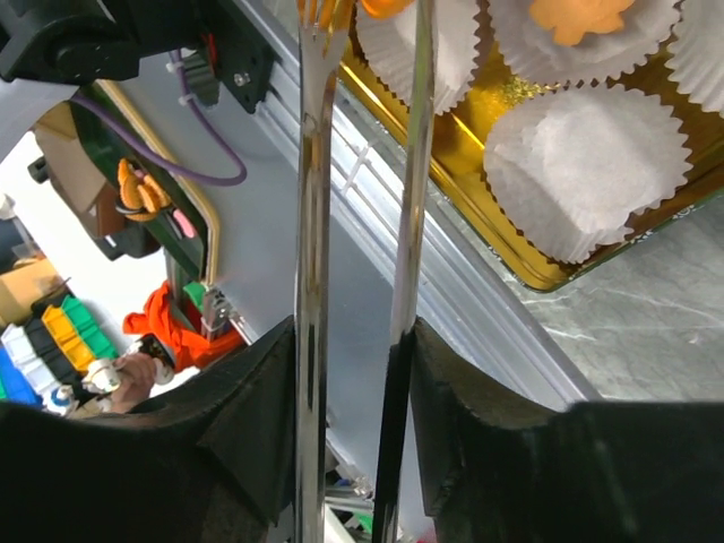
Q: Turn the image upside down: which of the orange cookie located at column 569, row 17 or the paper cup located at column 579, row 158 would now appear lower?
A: the orange cookie
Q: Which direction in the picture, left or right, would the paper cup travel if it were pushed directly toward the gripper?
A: left
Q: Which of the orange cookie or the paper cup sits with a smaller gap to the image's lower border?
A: the paper cup
